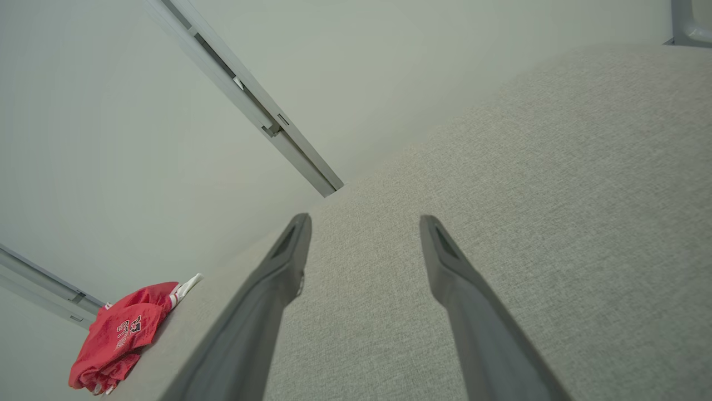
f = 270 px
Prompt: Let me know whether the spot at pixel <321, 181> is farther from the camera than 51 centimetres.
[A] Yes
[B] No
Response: [A]

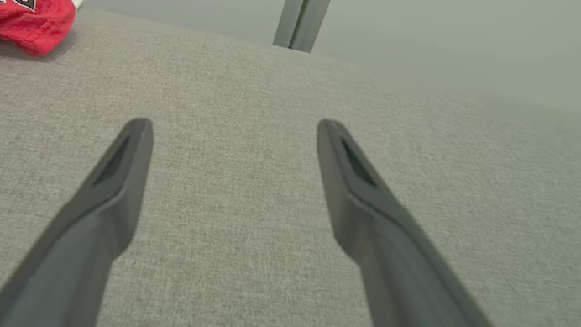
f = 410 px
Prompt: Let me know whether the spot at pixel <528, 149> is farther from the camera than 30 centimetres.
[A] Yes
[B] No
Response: [A]

